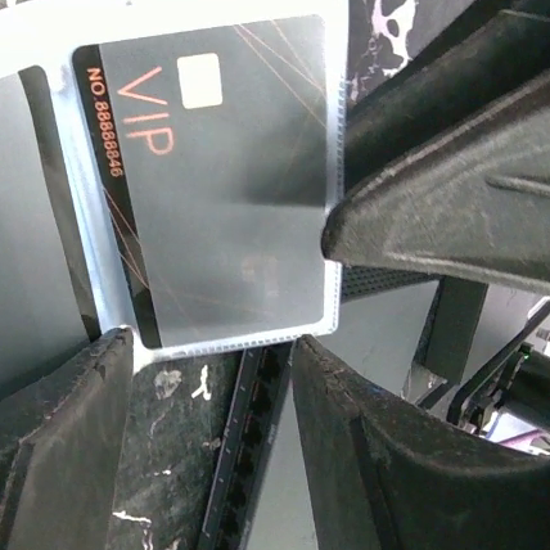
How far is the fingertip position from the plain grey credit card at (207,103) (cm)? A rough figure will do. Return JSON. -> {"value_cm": 6}
